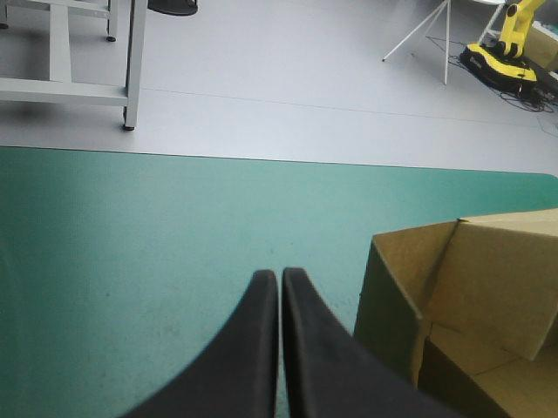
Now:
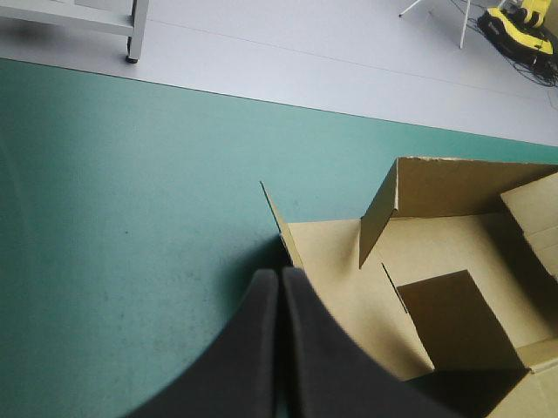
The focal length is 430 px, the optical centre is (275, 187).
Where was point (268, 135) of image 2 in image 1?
[243, 189]
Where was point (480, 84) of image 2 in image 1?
[469, 116]
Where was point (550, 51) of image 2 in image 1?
[534, 78]
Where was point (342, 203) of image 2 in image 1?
[317, 247]
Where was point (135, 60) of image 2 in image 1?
[132, 128]
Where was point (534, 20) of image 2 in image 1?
[513, 51]
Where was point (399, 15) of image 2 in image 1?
[382, 59]
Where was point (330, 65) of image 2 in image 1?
[320, 113]
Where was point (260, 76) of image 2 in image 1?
[252, 130]
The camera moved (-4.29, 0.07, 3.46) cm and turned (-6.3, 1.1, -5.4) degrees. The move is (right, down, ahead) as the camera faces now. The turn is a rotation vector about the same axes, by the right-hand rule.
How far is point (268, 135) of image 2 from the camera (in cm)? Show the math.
Same point in image 1: (243, 189)
Lens distortion: small
With the camera's turn undone = (243, 189) rotated by (6.3, -1.1, 5.4) degrees = (237, 138)
Disparity in x = 237 - 268 = -31 px
Pixels from centre = 237 - 275 = -38 px
Depth = (focal length * move right - pixels from centre * move ahead) / disparity = (430 * (-4.29) - (-38) * 3.46) / (-31) = (-1844.7 - (-131.48)) / (-31) = -1713.22 / (-31) = 55.3 cm
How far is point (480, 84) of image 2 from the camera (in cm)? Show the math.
Same point in image 1: (469, 116)
Lens distortion: small
With the camera's turn undone = (469, 116) rotated by (6.3, -1.1, 5.4) degrees = (471, 86)
Disparity in x = 471 - 480 = -9 px, too small to triangulate
Depth ≈ 293.0 cm
